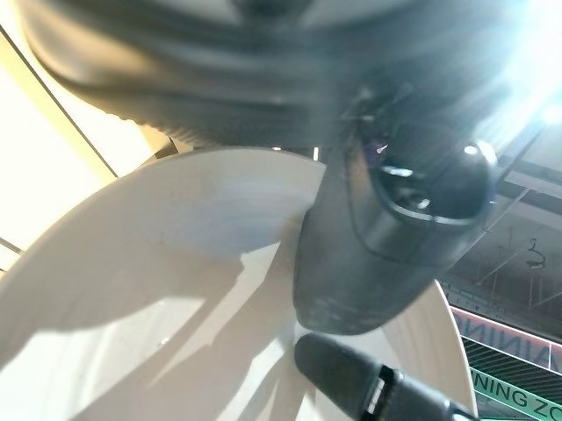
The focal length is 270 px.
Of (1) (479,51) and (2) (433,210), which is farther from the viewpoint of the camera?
(1) (479,51)

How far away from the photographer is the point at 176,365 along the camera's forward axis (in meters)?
0.091

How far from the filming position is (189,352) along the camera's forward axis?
91mm

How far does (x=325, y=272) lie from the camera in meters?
0.058

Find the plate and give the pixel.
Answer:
(167,264)

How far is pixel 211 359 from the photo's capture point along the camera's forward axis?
0.300 ft

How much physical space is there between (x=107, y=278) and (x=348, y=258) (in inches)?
2.85

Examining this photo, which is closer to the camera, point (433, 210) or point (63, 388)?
point (433, 210)

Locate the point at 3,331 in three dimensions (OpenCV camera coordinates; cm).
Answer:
(-5.0, 1.9, 4.5)

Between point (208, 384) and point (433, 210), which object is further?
point (208, 384)

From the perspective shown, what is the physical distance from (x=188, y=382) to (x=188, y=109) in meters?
0.087

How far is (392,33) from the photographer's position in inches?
2.17

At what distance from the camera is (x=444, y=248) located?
0.159 ft

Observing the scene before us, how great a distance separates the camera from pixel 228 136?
0.072 metres

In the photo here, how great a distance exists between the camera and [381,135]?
6.0 centimetres

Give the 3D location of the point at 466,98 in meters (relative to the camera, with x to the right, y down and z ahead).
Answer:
(0.056, -0.040, 0.087)

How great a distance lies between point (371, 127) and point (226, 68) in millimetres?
34

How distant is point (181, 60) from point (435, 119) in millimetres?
67
